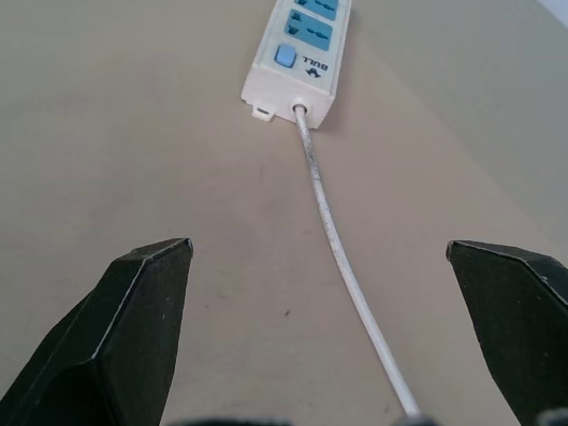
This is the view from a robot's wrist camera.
How much more depth does point (333, 290) have than point (533, 326)? Measure in cm. Round it.
18

I want to know how far point (163, 314) is from the camera. Measure in cm. Round it.
8

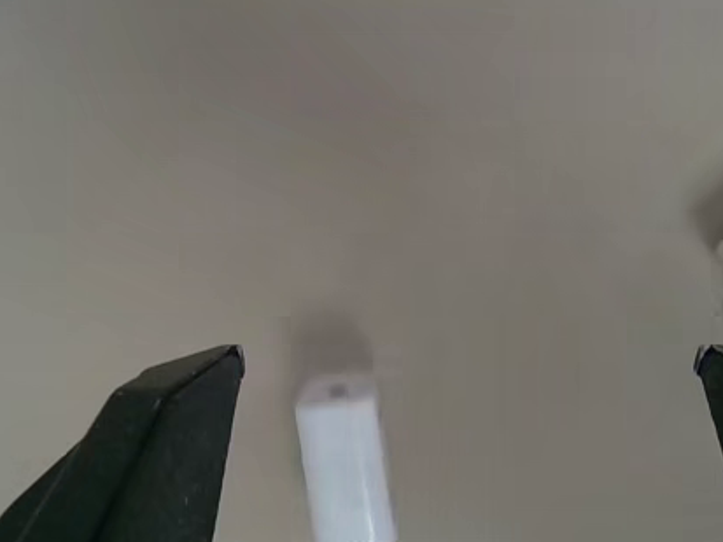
How much more depth does point (484, 207) have than point (146, 458)? Measure in cm. Round it.
14

I want to know how far point (643, 207) is from the camera. Measure in cm. Round it.
21

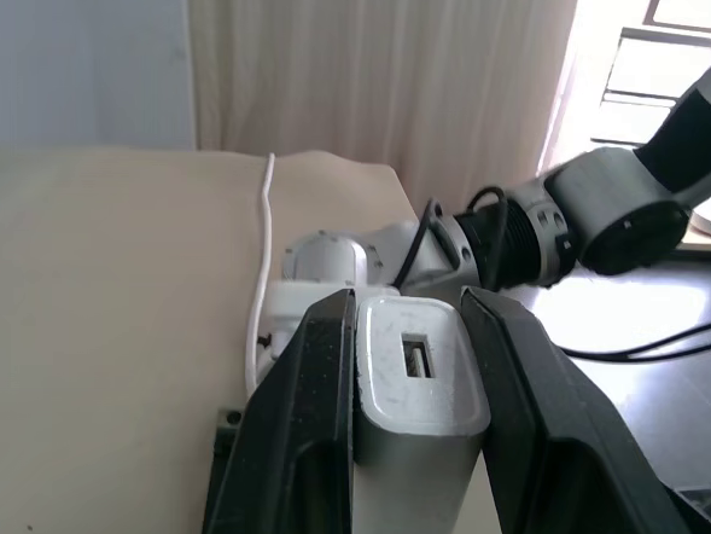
How much more depth does point (386, 64) have than point (376, 189)? Measure in cm. Round it.
82

I want to know how far point (490, 340) is from the camera. Measure in cm. Round it.
8

